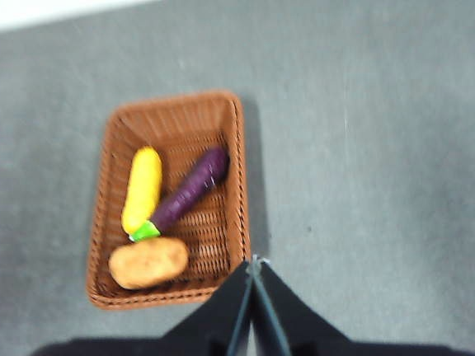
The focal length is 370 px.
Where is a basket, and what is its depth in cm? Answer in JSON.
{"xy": [181, 127], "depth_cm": 55.4}
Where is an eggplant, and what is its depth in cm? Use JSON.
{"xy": [209, 170], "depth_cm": 48.6}
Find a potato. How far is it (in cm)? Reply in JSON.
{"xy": [143, 264], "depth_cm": 42.4}
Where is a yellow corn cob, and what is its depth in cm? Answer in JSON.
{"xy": [145, 180], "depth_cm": 49.1}
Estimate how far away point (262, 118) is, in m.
0.572
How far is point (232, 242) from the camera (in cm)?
46.5
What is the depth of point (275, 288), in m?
0.103
